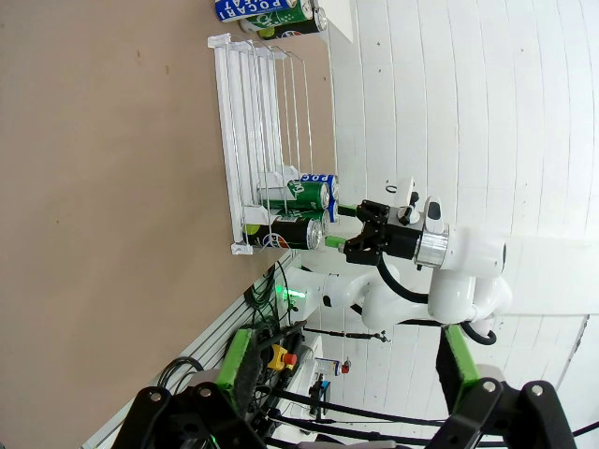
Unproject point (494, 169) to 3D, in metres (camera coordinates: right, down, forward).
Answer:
(1.156, -0.341, 1.737)

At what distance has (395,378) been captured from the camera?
235.4cm

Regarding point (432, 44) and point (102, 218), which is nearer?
point (102, 218)

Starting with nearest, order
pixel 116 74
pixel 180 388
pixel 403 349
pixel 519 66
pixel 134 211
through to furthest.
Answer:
pixel 116 74, pixel 134 211, pixel 180 388, pixel 519 66, pixel 403 349

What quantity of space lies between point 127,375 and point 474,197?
196.8 centimetres

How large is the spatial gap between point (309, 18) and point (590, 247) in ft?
7.281

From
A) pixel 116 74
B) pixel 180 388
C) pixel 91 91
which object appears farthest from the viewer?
pixel 180 388

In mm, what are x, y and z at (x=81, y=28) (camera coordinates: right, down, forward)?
(-233, -216, 267)

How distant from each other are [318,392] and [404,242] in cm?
97.0

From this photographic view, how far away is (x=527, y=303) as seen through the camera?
185.1cm

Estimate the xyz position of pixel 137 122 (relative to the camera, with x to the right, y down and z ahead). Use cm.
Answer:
(-19.7, -13.0, 37.2)

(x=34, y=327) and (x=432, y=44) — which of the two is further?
(x=432, y=44)

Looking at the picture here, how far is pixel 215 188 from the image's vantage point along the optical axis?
0.544m

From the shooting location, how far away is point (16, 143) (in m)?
0.227

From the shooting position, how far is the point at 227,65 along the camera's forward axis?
530 millimetres

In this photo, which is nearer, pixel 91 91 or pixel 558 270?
pixel 91 91

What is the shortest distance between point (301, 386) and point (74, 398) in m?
1.040

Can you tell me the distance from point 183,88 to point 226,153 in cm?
14.1

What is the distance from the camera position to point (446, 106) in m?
1.761

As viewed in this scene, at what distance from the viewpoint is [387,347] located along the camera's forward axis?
229.6 centimetres

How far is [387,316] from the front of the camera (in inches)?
39.33

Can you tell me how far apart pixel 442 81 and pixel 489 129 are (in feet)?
1.293

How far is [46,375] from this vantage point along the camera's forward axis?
0.258 m
